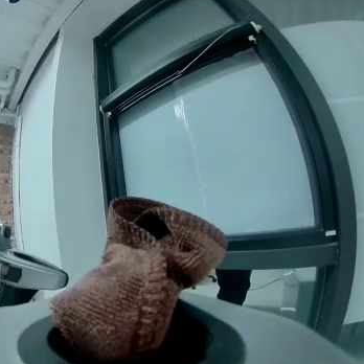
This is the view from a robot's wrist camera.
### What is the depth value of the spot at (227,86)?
26.6 in

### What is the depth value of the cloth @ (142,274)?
2.2 in

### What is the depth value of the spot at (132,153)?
32.7 in

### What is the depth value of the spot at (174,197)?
27.9 in

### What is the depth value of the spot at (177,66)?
26.9 in

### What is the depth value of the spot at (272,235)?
19.6 in

